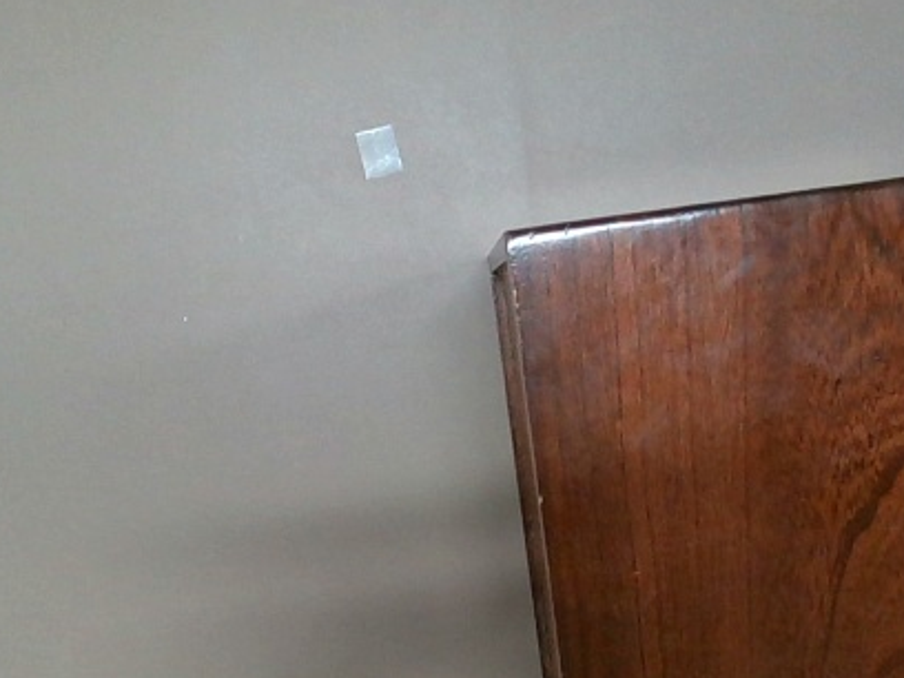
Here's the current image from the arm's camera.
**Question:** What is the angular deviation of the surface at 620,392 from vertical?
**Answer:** about 90°

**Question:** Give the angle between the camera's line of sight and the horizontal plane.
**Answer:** about 88°

